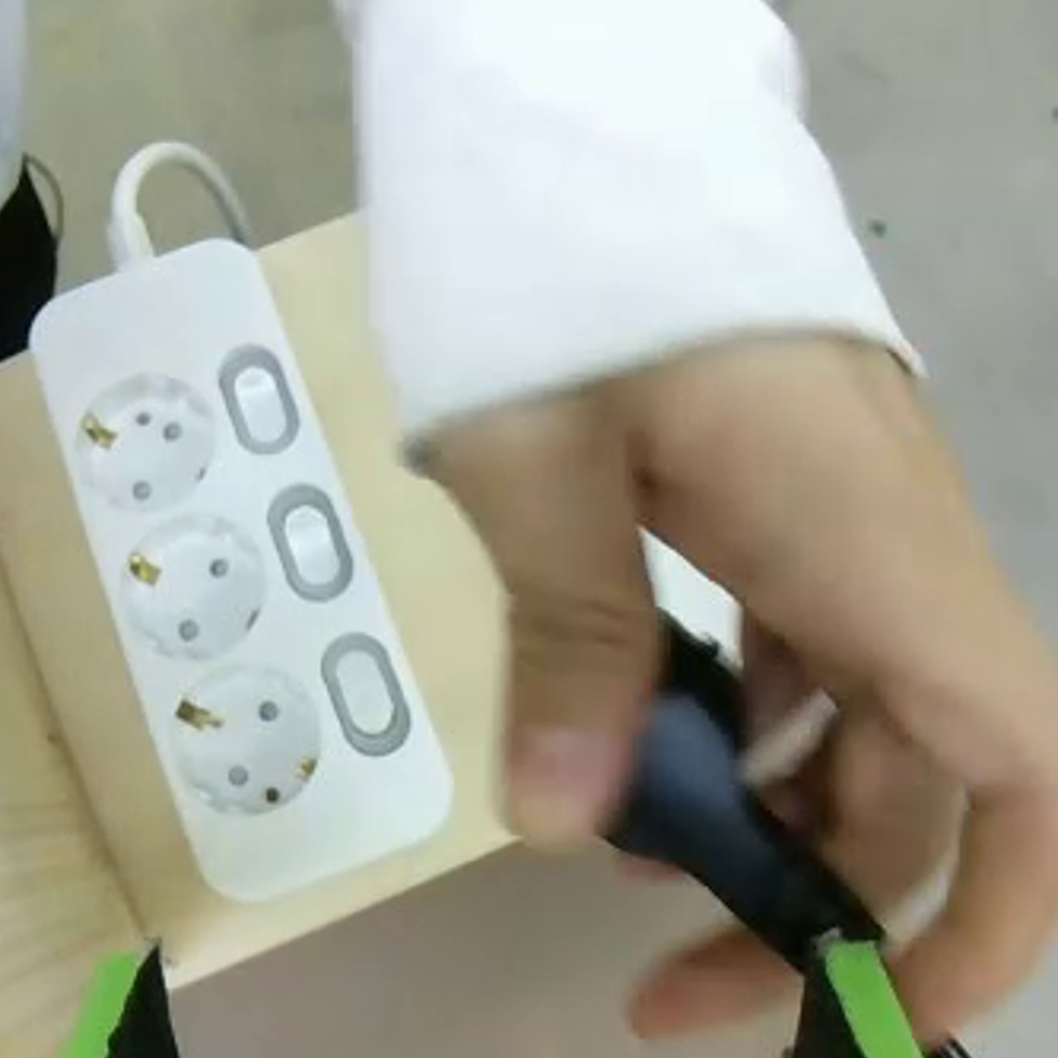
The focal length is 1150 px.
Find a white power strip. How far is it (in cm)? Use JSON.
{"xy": [303, 760], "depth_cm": 28.7}
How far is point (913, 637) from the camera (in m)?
0.141
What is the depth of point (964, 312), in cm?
140.4
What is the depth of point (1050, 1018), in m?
1.273
